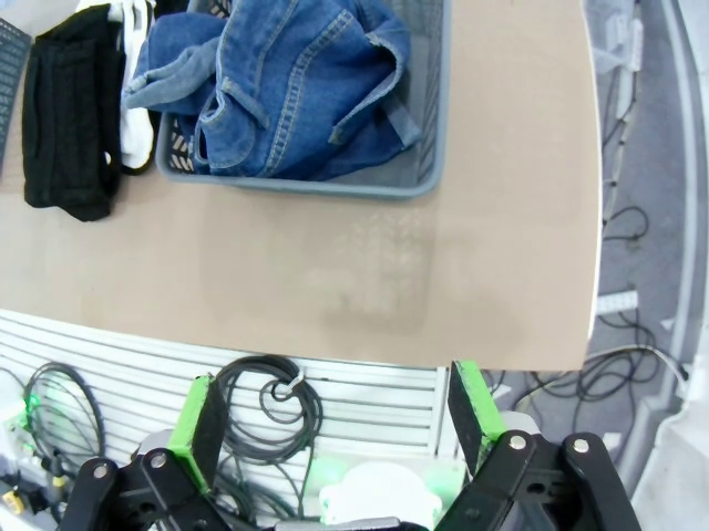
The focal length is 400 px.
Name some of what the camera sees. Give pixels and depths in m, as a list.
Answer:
- denim [295,82]: 0.303 m

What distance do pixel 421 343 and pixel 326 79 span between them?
0.269 metres

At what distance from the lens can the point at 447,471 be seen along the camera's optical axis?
55.2 centimetres

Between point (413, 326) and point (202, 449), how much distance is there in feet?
1.045

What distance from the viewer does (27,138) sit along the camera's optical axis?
0.363 metres

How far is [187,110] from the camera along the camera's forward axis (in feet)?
0.900

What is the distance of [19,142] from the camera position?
0.448 meters

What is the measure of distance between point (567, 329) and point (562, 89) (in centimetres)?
26.2

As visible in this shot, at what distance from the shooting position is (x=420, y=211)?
0.395m

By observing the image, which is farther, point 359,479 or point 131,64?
point 359,479

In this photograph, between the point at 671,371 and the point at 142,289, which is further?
the point at 671,371

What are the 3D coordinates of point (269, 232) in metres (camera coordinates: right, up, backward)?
(-0.088, 0.044, -0.413)

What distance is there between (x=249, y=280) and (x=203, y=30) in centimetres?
25.4

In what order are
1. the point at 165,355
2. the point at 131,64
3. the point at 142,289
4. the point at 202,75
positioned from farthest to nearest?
the point at 165,355 > the point at 142,289 > the point at 131,64 > the point at 202,75

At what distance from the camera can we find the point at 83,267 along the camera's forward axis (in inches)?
17.48

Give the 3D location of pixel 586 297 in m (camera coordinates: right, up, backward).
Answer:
(0.248, -0.024, -0.382)

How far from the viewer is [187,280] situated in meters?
0.427

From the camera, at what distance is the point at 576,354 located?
1.272 feet
